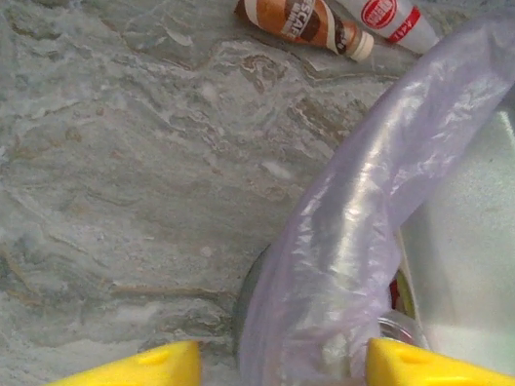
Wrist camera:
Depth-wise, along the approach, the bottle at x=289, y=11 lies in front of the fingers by 384 mm.
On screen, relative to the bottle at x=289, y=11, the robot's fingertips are lower.
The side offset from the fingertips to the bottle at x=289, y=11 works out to 8 mm right.
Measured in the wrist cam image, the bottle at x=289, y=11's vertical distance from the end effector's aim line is 95 mm up.
